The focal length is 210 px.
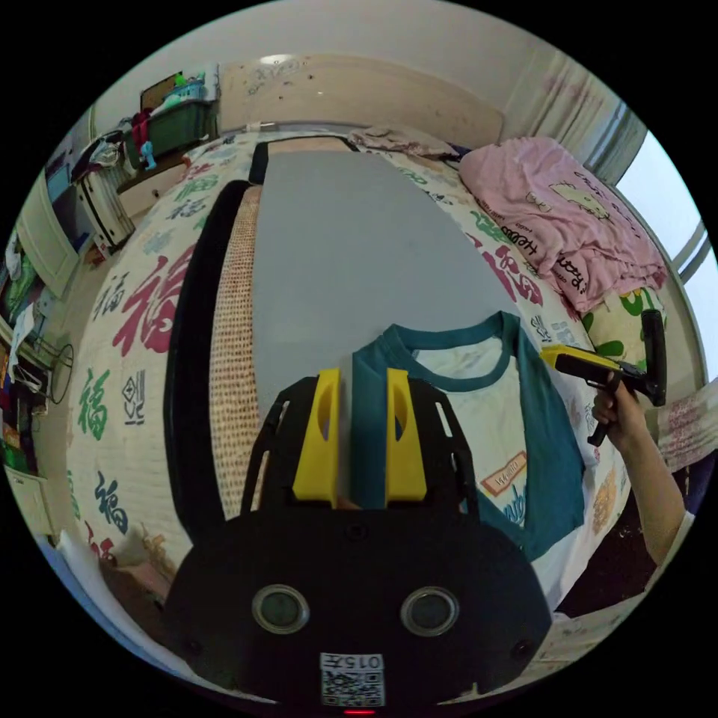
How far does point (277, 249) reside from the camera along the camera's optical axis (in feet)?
1.064

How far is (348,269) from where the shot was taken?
0.334 meters

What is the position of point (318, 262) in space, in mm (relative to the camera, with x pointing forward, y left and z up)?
(328, 74, 178)

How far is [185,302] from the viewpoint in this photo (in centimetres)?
23.9

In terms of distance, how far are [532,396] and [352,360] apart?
327mm

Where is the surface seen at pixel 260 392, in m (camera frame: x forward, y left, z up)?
(0.232, 0.120, -0.030)

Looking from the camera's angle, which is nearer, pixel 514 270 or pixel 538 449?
pixel 538 449

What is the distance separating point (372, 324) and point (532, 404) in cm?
31.5

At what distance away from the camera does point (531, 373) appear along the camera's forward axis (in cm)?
32.0

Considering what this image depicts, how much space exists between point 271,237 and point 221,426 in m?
0.341

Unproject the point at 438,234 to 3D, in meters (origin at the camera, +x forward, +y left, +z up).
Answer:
(0.454, -0.196, 0.338)

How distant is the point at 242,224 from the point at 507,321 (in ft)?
1.881

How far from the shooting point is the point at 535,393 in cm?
30.8

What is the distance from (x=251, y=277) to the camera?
0.292 m

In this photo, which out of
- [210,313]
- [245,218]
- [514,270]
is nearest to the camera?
[210,313]

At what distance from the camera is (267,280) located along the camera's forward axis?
11.60 inches

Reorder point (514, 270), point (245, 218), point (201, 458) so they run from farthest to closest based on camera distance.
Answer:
point (514, 270)
point (245, 218)
point (201, 458)

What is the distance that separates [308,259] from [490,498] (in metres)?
0.470

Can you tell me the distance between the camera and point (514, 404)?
298mm

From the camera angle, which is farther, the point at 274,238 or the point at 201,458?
the point at 274,238

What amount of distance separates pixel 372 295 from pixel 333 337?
0.103 meters

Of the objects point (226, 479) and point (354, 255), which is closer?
point (226, 479)

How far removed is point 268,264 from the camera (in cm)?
30.8
